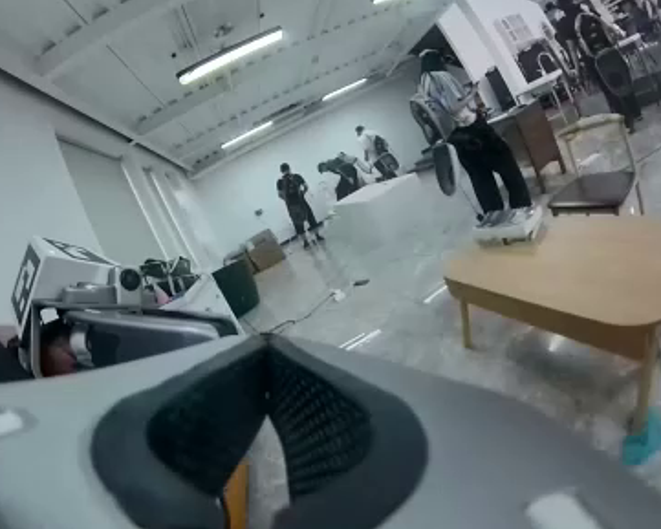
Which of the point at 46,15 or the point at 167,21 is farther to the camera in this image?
the point at 167,21

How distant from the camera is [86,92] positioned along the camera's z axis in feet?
5.376

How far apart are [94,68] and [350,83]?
14.683 feet

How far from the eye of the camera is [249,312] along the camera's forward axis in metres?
3.393

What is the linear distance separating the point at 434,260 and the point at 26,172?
3.128m

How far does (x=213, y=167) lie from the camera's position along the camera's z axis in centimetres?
448.6

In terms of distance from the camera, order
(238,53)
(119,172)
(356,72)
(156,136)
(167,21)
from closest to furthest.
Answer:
1. (167,21)
2. (238,53)
3. (119,172)
4. (156,136)
5. (356,72)

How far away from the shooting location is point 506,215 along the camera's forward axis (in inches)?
46.35

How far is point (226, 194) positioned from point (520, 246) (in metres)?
4.664

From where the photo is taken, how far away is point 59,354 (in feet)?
0.424

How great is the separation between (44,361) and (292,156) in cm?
517.5

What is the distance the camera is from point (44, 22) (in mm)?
735

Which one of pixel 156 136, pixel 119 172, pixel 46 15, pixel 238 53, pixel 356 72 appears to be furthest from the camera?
pixel 356 72

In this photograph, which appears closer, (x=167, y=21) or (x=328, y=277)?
(x=167, y=21)

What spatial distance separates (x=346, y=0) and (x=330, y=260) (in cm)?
352.1

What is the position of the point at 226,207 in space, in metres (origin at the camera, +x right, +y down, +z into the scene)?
(-1.905, -1.008, 4.739)

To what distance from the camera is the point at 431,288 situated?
81.53 inches

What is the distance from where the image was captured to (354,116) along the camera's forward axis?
16.123 feet

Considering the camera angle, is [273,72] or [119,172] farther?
[273,72]

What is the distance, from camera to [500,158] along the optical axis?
195.8 centimetres

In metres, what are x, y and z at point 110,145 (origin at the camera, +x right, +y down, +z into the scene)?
(-2.541, -1.302, 2.351)

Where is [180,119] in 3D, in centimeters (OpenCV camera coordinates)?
(-222.3, -213.2, 333.3)

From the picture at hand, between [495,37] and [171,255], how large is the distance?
19.929ft
